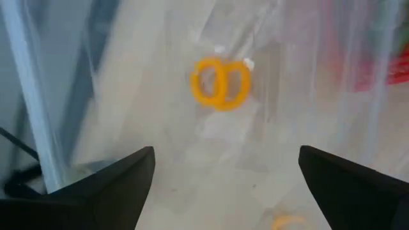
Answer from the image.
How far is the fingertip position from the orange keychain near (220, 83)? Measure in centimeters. Measured at the fingertips, my distance to the orange keychain near (220, 83) is 14.0 cm.
